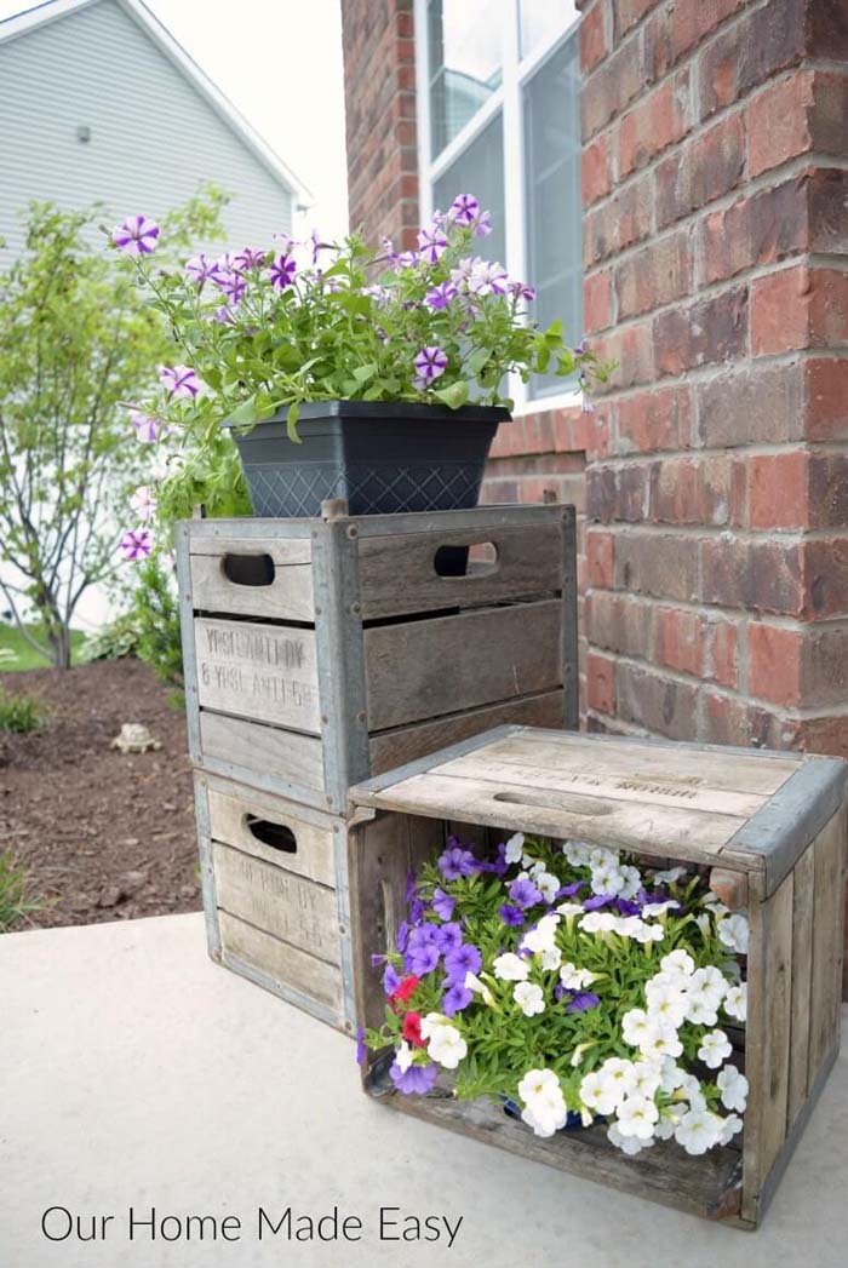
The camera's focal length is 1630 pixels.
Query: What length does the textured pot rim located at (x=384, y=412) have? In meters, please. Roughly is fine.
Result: 0.32 meters.
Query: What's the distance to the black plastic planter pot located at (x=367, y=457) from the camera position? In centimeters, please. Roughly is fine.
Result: That's 184 centimeters.
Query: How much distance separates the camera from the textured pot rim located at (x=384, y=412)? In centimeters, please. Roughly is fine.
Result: Roughly 182 centimeters from the viewpoint.
